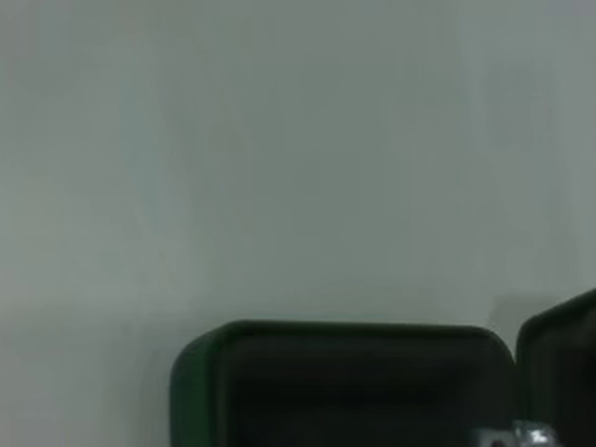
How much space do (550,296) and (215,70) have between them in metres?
0.09

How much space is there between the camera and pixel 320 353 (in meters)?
0.22

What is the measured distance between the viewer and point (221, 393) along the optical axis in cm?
20.8

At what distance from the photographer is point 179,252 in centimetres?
22.8

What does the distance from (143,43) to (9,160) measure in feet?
0.12

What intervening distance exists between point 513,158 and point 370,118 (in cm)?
3.6

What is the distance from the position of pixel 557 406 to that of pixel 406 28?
8.8 cm

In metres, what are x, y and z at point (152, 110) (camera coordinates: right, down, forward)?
(-0.027, -0.021, 0.233)

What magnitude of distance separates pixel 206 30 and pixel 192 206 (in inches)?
1.42

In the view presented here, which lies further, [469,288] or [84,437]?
[469,288]

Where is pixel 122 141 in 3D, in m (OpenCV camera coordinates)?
(-0.032, -0.015, 0.228)

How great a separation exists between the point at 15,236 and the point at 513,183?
4.30 inches

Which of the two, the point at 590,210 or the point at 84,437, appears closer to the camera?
the point at 84,437

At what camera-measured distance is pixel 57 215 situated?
218mm

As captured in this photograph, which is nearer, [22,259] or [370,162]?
[22,259]

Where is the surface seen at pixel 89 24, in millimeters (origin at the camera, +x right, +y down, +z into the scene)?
(-38, -36, 232)

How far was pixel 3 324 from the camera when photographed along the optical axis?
0.21 meters

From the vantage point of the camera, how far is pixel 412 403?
0.749 ft

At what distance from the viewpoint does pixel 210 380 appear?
0.21m

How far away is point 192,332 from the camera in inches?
8.85

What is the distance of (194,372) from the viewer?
0.21 metres
